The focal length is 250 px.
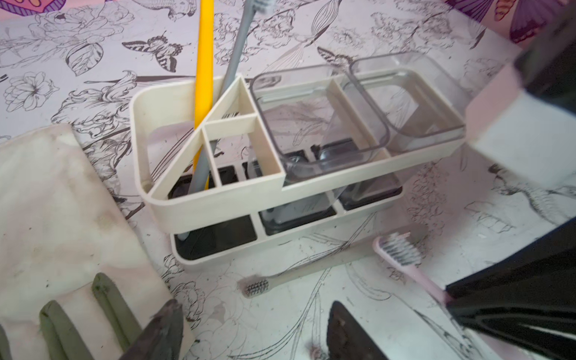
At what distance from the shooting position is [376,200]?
250 millimetres

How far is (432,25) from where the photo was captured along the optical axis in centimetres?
50.7

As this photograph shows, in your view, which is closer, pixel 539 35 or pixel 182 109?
pixel 539 35

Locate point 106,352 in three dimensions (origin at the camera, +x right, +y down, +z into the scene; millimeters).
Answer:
(-120, 107, 153)

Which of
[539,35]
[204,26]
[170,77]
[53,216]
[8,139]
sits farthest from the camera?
[170,77]

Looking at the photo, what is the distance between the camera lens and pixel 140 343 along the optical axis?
68 millimetres

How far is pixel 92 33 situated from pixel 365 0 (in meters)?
0.500

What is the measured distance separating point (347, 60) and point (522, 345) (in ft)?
1.182

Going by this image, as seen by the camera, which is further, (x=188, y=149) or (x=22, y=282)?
(x=22, y=282)

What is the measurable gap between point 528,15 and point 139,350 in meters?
0.733

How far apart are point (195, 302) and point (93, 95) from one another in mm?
256

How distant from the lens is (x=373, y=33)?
455mm

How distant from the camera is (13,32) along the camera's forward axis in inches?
11.66

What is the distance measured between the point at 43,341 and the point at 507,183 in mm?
458

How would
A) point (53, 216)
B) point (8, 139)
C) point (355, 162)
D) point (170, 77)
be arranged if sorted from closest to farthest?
point (355, 162) < point (53, 216) < point (8, 139) < point (170, 77)

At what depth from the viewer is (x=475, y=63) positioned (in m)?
0.454

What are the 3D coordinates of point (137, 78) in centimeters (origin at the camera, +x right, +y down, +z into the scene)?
(-19.4, -12.3, 29.6)

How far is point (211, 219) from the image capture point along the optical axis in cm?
13.0

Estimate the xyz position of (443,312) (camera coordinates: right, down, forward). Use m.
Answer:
(0.128, 0.103, 0.229)

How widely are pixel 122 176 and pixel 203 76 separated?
0.151 metres

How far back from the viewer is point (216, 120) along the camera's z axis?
0.137 meters

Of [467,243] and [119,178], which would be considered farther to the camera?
[467,243]

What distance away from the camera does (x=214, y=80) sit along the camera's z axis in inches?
6.10
